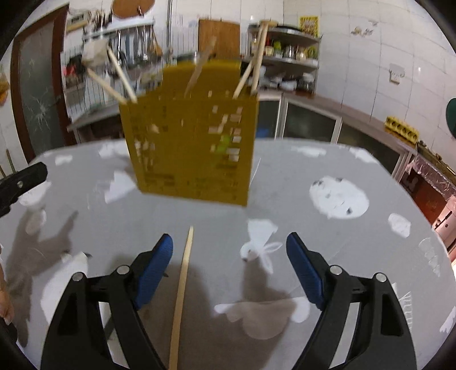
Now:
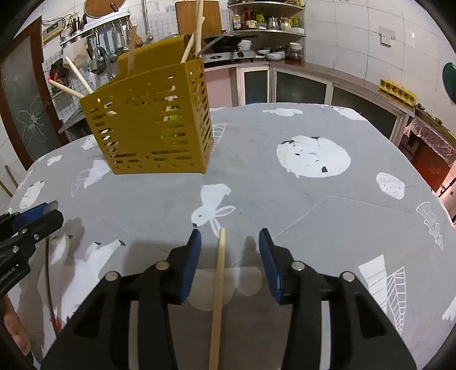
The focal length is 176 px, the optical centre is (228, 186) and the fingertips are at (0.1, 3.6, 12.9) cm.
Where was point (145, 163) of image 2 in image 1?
[183, 188]
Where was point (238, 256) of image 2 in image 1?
[288, 289]
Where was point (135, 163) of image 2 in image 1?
[171, 185]
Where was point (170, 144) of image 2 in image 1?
[216, 174]
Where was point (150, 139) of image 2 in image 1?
[196, 164]
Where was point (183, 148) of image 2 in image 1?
[230, 180]
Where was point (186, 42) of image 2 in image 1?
[239, 73]
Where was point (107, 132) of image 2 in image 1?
[145, 147]
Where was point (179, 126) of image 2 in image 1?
[232, 158]
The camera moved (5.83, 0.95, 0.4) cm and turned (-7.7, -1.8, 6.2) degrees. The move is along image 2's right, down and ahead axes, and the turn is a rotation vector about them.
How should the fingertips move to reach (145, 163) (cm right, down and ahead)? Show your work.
Match in image 1: (183, 188)
Lens distortion: too large to triangulate
Depth ≈ 21.1 cm
Right of the camera ≈ -10.8 cm
Down from the camera ≈ -3.0 cm
Offset = (right, down, depth) - fingertips = (-10.8, -3.0, 21.1) - (0.1, 3.6, 12.9) = (-10.9, -6.6, 8.2) cm
Between the fingers? no
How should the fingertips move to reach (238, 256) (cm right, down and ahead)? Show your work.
Match in image 1: (288, 289)
Lens distortion: too large to triangulate
Depth ≈ 13.6 cm
Right of the camera ≈ 0.8 cm
Down from the camera ≈ 5.7 cm
Offset = (right, down, depth) - fingertips = (0.8, 5.7, 13.6) - (0.1, 3.6, 12.9) = (0.7, 2.1, 0.7) cm
Between the fingers? no
